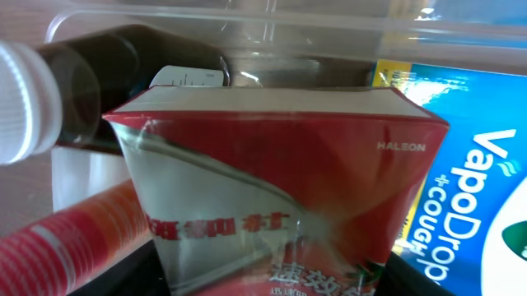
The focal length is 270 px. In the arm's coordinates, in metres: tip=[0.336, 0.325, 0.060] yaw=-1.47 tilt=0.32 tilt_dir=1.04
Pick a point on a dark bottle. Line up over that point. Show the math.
Dark bottle: pixel (70, 80)
Going straight down, the gripper lands at: (260, 244)
Error right in the image ~ -0.053 m
Error up in the image ~ 0.057 m
Image right, in the arm's axes = (cos(yaw), sin(yaw)) = (cos(-1.47), sin(-1.47)) = (0.101, -0.995)
Image up, in the arm's axes = (-sin(yaw), cos(yaw)) = (0.995, 0.101)
Move = error right * image right + error up * image up = -0.053 * (0.101, -0.995) + 0.057 * (0.995, 0.101) = (0.051, 0.058) m
Target = tip + move = (0.336, 0.325) + (0.051, 0.058) = (0.387, 0.383) m
Length of the move = sqrt(0.051**2 + 0.058**2) = 0.077 m
Lined up before moving (within 0.02 m)? 0.077 >= 0.02, so no
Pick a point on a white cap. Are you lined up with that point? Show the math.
White cap: pixel (30, 94)
Going straight down, the gripper lands at: (260, 244)
Error right in the image ~ -0.052 m
Error up in the image ~ 0.053 m
Image right, in the arm's axes = (cos(yaw), sin(yaw)) = (cos(-1.47), sin(-1.47)) = (0.101, -0.995)
Image up, in the arm's axes = (-sin(yaw), cos(yaw)) = (0.995, 0.101)
Move = error right * image right + error up * image up = -0.052 * (0.101, -0.995) + 0.053 * (0.995, 0.101) = (0.047, 0.057) m
Target = tip + move = (0.336, 0.325) + (0.047, 0.057) = (0.383, 0.382) m
Length of the move = sqrt(0.047**2 + 0.057**2) = 0.074 m
Lined up (within 0.02 m)? 0.074 >= 0.02, so no
